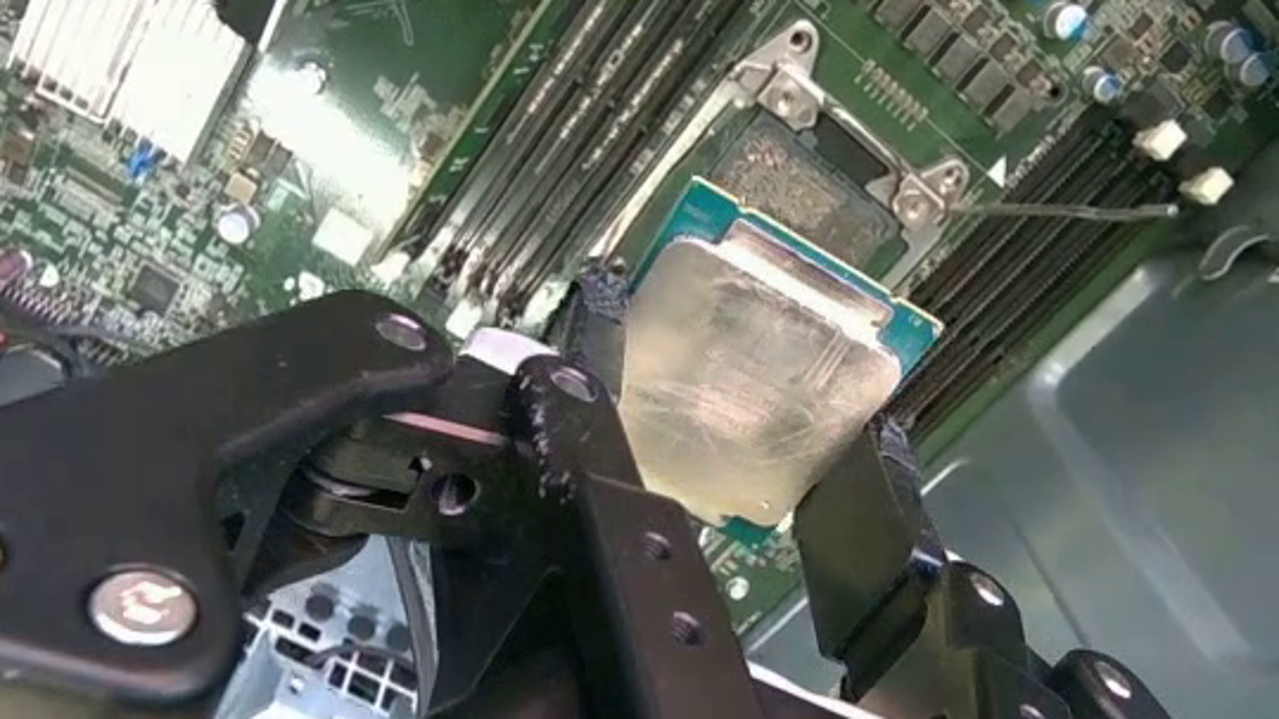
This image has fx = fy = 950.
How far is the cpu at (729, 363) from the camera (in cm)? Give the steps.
Real size ~ 4.2 cm
Opposite edges: (628, 300), (850, 438)
Size in the image = sqrt((850 - 628)**2 + (438 - 300)**2) = 261 px
Distance = focal length * real size / size in the image = 950 * 4.2 / 261 = 15.3 cm
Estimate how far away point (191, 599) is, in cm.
6.3
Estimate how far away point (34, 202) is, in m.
0.25
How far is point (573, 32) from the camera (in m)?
0.23
